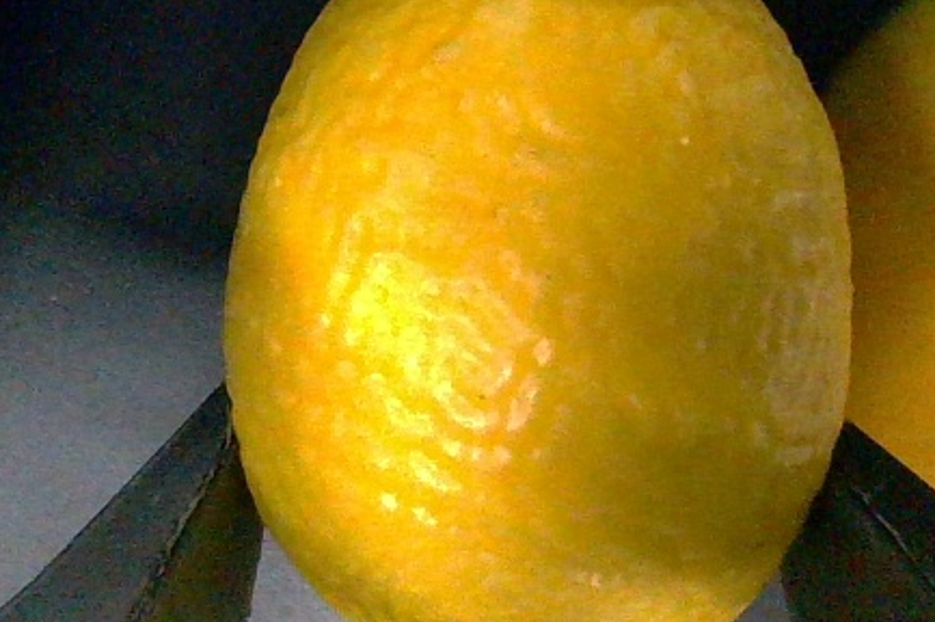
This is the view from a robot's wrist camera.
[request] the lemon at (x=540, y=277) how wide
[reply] approx. 6.3 centimetres
